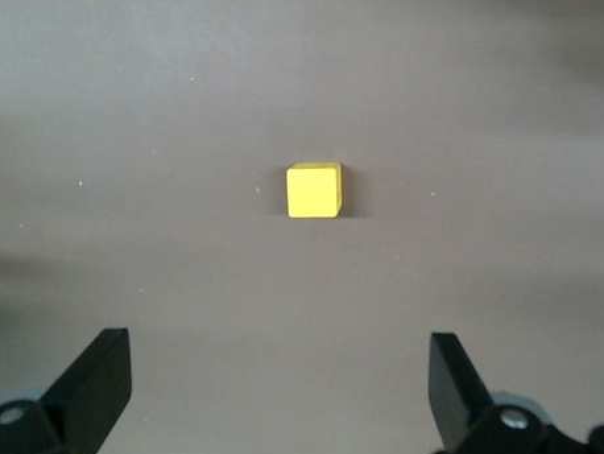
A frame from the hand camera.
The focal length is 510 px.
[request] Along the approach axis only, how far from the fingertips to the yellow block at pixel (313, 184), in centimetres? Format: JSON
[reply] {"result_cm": 34.8}
